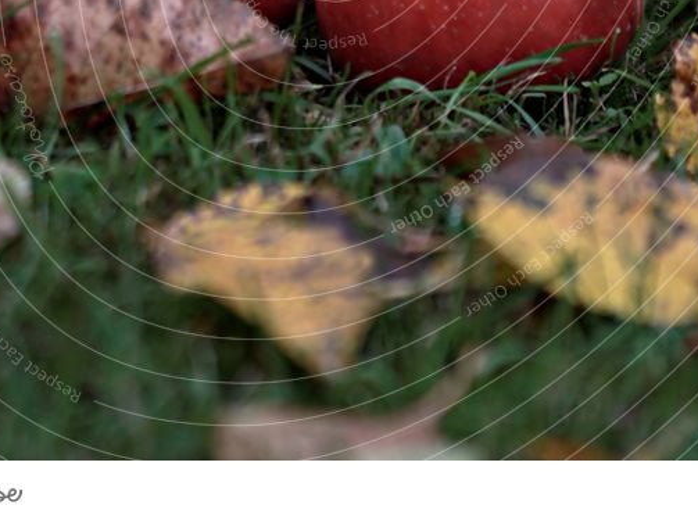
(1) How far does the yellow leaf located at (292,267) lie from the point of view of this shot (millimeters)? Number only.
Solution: 446
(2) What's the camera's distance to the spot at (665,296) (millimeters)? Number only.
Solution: 446
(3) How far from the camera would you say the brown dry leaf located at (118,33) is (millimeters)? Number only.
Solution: 484
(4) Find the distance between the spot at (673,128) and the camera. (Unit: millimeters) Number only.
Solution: 492
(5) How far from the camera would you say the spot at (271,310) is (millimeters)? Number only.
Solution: 437
